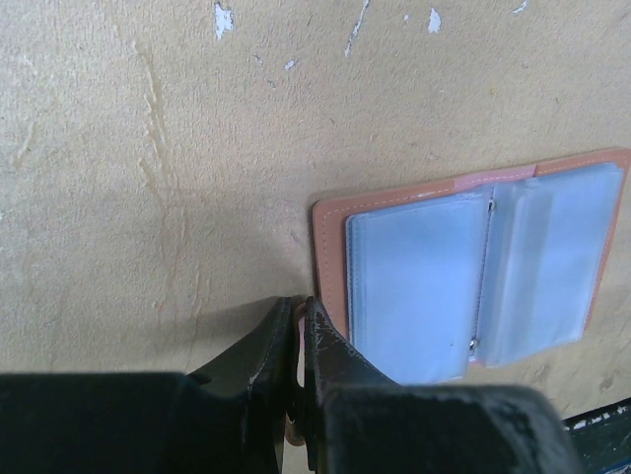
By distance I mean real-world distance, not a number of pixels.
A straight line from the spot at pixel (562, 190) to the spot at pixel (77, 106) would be 19 cm long.
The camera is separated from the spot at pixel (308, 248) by 15 cm.
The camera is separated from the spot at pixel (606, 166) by 18 cm.
